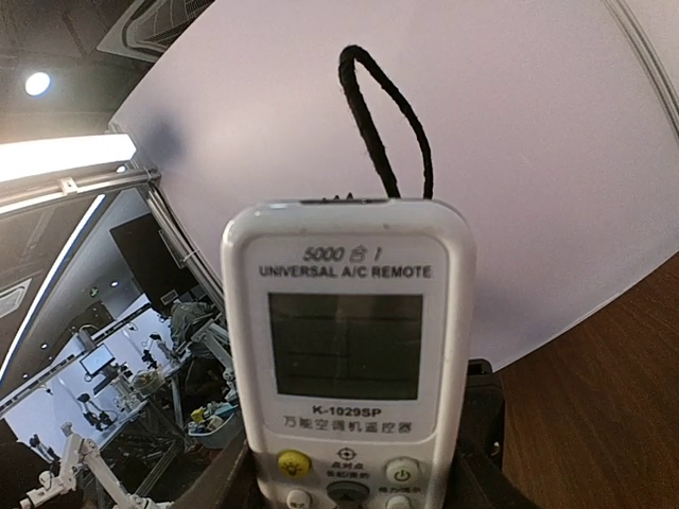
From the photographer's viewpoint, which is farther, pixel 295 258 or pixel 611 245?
pixel 611 245

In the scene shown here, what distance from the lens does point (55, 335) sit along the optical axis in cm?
309.4

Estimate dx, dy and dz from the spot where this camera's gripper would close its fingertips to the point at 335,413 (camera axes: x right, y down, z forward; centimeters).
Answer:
(-0.3, -2.1, -2.2)

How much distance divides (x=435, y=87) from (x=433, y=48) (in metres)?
0.074

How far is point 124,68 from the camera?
2.126m

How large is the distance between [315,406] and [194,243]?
745mm

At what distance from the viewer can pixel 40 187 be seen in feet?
1.377

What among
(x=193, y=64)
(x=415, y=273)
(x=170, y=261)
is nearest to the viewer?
(x=415, y=273)

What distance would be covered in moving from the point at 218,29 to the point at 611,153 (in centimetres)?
81.4

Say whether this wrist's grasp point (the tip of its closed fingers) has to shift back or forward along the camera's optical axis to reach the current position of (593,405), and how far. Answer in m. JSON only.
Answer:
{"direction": "forward", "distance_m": 0.308}

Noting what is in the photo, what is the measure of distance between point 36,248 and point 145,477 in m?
3.303

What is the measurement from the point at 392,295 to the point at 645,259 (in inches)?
30.75

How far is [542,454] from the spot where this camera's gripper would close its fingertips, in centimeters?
47.0

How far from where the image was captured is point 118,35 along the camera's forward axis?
160.0 cm

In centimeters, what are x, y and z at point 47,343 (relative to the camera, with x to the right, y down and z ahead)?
(-328.7, 100.3, 294.3)

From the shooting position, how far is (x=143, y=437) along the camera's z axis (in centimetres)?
283.0

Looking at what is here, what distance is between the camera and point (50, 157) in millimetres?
411

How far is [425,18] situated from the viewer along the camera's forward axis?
1.767 feet

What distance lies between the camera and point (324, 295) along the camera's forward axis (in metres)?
0.067

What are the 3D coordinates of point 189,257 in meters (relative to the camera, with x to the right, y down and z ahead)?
(-0.339, 0.010, 0.738)

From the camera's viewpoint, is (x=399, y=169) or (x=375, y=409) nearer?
(x=375, y=409)

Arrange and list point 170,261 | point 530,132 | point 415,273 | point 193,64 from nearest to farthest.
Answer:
point 415,273 < point 530,132 < point 193,64 < point 170,261

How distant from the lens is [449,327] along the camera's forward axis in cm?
6.5

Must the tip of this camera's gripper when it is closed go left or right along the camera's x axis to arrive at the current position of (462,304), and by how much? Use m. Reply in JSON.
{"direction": "right", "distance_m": 0.020}

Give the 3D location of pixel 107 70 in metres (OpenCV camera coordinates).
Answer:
(-1.712, -1.315, 1.978)

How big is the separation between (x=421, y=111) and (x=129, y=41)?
7.097ft
